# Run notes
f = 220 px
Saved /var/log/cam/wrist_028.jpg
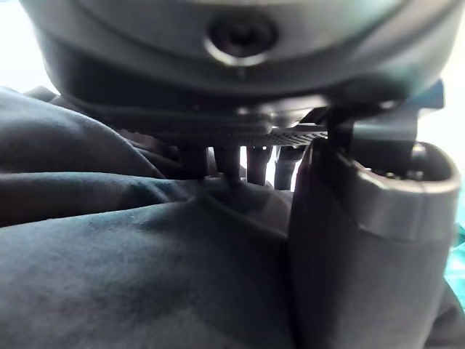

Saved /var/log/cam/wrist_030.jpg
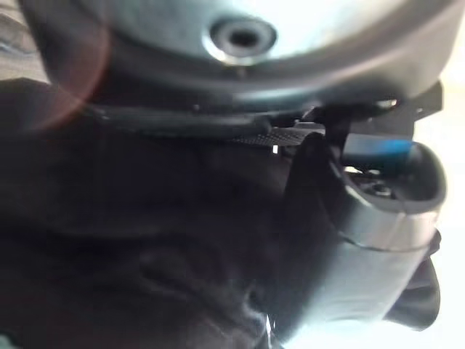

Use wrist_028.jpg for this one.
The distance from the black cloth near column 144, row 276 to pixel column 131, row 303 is 8 millimeters.
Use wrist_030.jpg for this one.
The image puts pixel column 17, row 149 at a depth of 92 millimeters.
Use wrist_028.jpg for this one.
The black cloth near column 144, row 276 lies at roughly 70 millimeters from the camera.
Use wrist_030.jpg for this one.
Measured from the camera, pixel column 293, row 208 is 71 millimeters away.
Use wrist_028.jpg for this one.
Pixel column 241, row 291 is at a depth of 75 millimeters.
